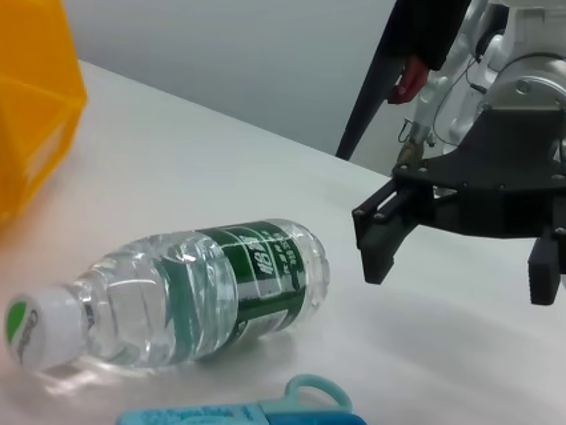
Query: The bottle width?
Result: Close to 5.7 centimeters.
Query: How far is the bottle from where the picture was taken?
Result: Somewhere near 35.7 centimeters.
